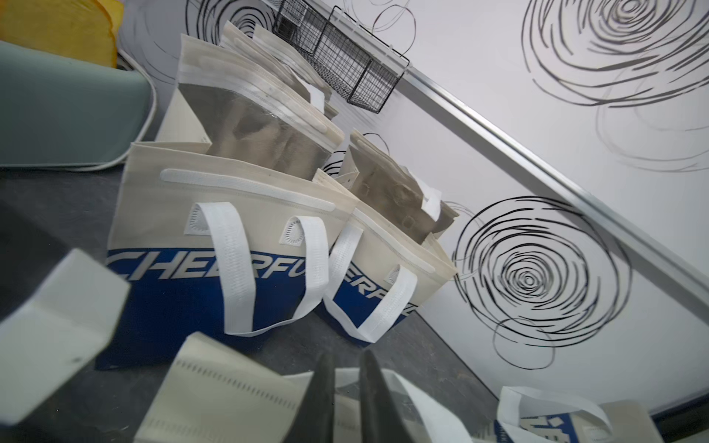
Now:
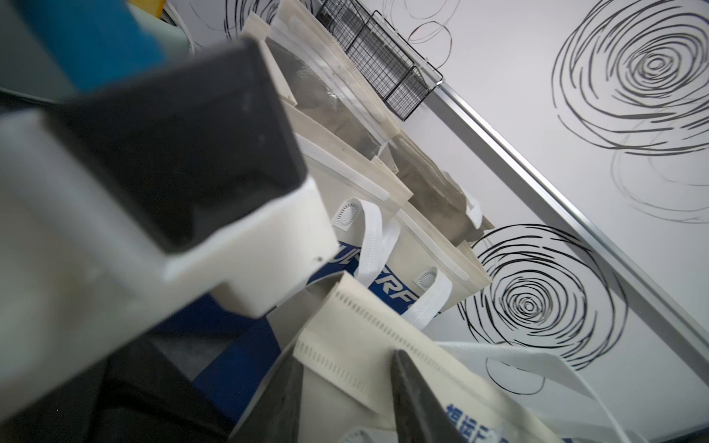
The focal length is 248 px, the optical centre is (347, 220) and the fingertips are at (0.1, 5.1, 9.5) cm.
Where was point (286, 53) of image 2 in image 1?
[211, 89]
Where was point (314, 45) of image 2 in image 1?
[238, 74]
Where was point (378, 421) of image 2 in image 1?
out of view
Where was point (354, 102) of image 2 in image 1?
[294, 118]
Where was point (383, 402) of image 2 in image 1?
out of view
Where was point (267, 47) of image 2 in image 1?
[180, 94]
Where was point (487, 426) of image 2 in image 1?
out of view
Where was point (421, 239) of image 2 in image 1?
[384, 238]
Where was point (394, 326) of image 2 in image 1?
[249, 380]
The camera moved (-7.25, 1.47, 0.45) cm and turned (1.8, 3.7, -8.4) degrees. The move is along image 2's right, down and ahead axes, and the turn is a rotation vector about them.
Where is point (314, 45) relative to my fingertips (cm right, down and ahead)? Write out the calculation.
Match in image 1: (238, 74)
Lens distortion: small
Corrected for the turn = (238, 74) rotated by (-1.8, -3.7, 8.4) degrees = (243, 65)
Parallax in x = 243 - 314 = -71 px
Pixels from centre = 243 - 347 = -104 px
Depth = (focal length * move right - pixels from centre * move ahead) / parallax = (248 * (-7.25) - (-104) * 0.45) / (-71) = (-1798 - (-46.8)) / (-71) = -1751.2 / (-71) = 24.7 cm
Right of the camera: about -3.3 cm
Down from the camera: about -16.3 cm
Offset = (right, down, depth) - fingertips = (-3.3, -16.3, 24.7) - (0.1, 5.1, 9.5) = (-3.4, -21.4, 15.2) cm
Is that point where the fingertips would close? no
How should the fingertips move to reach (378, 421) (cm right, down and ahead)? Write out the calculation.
Match in image 1: out of view, so can't triangulate
Depth by eye: about 8.9 cm
Right of the camera: about 1.1 cm
Down from the camera: about 6.8 cm
Offset = (right, down, depth) - fingertips = (1.1, 6.8, 8.9) - (0.1, 5.1, 9.5) = (1.0, 1.7, -0.6) cm
Is that point where the fingertips would close? maybe
